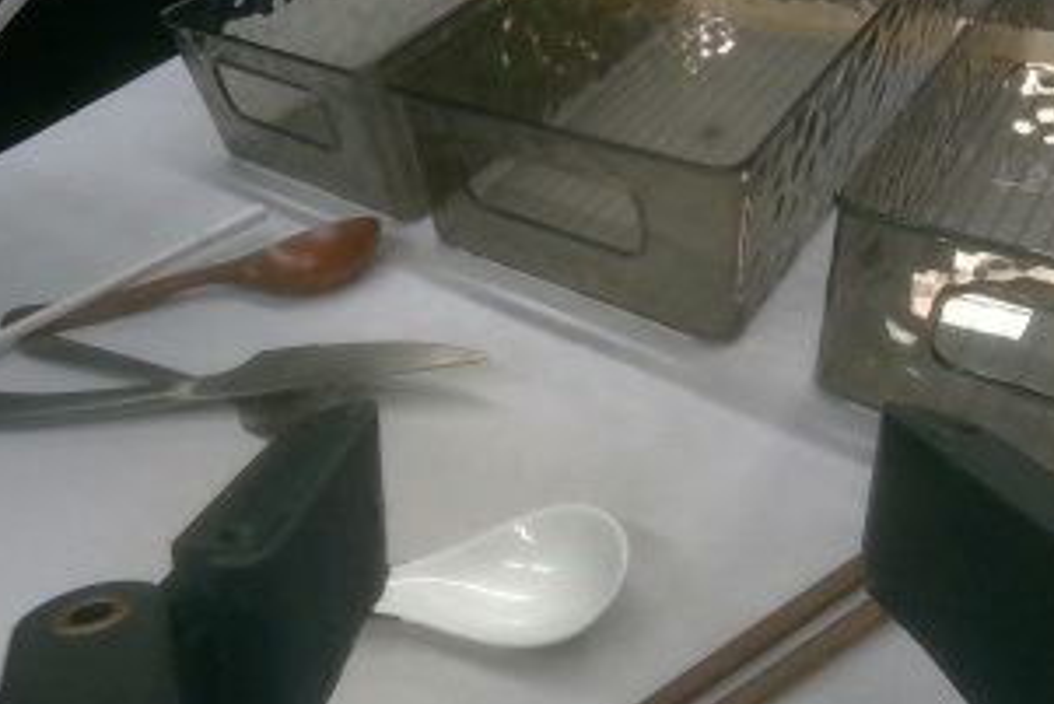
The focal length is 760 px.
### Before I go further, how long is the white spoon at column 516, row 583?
Somewhere around 0.067 meters.

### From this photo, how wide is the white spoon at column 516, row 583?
Somewhere near 0.038 meters.

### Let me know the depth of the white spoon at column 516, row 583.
0.233 meters.

